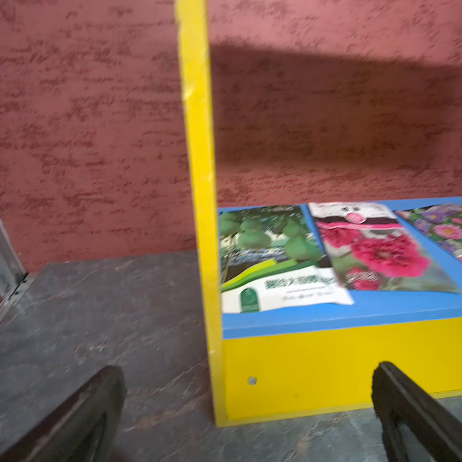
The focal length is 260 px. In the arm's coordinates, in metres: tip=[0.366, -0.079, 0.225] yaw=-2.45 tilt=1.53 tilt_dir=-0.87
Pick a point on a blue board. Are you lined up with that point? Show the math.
Blue board: at (399, 310)
Going straight down, the gripper lands: below the image
Gap right in the image ≈ 0.130 m
Gap up in the image ≈ 0.102 m
Image right, in the arm's axes = (cos(yaw), sin(yaw)) = (cos(-2.45), sin(-2.45)) = (-0.770, -0.638)
Image up, in the arm's axes = (-sin(yaw), cos(yaw)) = (0.638, -0.770)
Move = gap right * image right + gap up * image up = 0.130 * (-0.770, -0.638) + 0.102 * (0.638, -0.770) = (-0.035, -0.161) m
Target = tip + move = (0.366, -0.079) + (-0.035, -0.161) = (0.331, -0.240) m
Length of the move = sqrt((-0.035)^2 + (-0.161)^2) = 0.165 m
Lined up (within 0.02 m)? 0.165 >= 0.02, so no
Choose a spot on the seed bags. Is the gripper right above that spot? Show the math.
Seed bags: at (264, 255)
Going straight down, the gripper lands: below the image
Gap right in the image ≈ 0.018 m
Gap up in the image ≈ 0.168 m
Image right, in the arm's axes = (cos(yaw), sin(yaw)) = (cos(-2.45), sin(-2.45)) = (-0.770, -0.638)
Image up, in the arm's axes = (-sin(yaw), cos(yaw)) = (0.638, -0.770)
Move = gap right * image right + gap up * image up = 0.018 * (-0.770, -0.638) + 0.168 * (0.638, -0.770) = (0.093, -0.141) m
Target = tip + move = (0.366, -0.079) + (0.093, -0.141) = (0.459, -0.220) m
Length of the move = sqrt(0.093^2 + (-0.141)^2) = 0.169 m
Lined up (within 0.02 m)? 0.169 >= 0.02, so no
